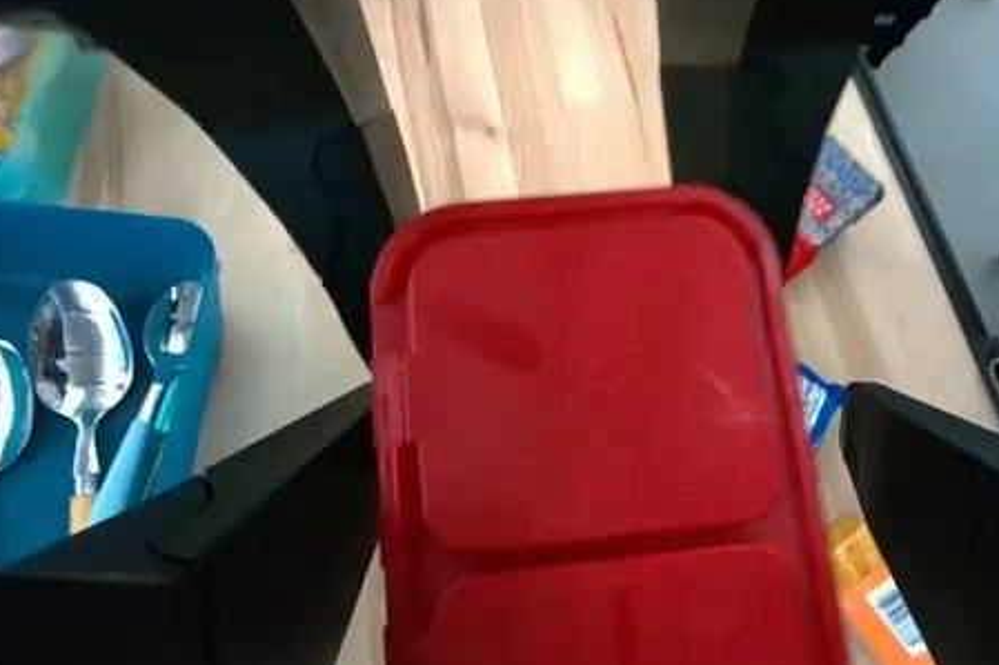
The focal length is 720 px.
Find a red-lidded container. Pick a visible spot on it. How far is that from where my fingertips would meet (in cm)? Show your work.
Where the fingertips would meet: pixel (626, 411), depth: about 11.0 cm
Red-lidded container: pixel (606, 537), depth: about 7.1 cm
Forward = object depth - fingertip depth = 7.1 - 11.0 = -3.9 cm
Right of the fingertips: about -0.6 cm
Down from the fingertips: about 0.6 cm
Straight-line distance = sqrt(forward^2 + right^2 + down^2) = sqrt((-3.9)^2 + (-0.6)^2 + 0.6^2) = 4.0 cm
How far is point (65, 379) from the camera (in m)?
0.32
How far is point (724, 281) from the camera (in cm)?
8.0
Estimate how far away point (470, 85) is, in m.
0.46
